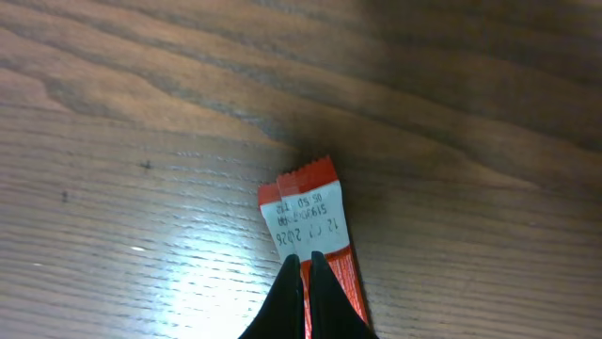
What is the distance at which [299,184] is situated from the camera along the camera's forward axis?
114 millimetres

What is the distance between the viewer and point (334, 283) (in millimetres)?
72

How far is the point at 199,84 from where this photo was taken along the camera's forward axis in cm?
12.6

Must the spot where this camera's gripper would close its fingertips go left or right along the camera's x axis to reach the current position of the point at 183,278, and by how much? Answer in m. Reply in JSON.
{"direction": "left", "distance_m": 0.048}

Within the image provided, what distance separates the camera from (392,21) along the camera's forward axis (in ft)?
0.41

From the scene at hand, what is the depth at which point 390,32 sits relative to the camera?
0.12m

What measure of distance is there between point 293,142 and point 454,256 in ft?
0.27

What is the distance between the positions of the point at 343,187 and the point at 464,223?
0.05 m

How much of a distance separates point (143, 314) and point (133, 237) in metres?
0.03

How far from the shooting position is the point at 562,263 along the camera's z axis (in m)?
0.13

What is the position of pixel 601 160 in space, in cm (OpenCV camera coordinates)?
(12.5, -0.3, 12.5)

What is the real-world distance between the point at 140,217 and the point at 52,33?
3.35 inches

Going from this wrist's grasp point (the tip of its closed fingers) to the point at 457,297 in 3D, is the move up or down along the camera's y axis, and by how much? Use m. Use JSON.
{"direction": "down", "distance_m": 0.019}

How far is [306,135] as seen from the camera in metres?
0.13

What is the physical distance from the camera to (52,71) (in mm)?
127

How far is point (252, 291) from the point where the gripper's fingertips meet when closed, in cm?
4.2

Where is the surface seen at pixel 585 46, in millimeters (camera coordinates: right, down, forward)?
(118, -50, 124)

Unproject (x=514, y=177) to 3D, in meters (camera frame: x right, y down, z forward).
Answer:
(0.090, 0.004, 0.126)

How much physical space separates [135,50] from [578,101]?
185mm

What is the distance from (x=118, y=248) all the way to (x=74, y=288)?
26 millimetres

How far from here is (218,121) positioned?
127mm

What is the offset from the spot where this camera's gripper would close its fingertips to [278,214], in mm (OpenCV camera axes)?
(-7, -18, 20)
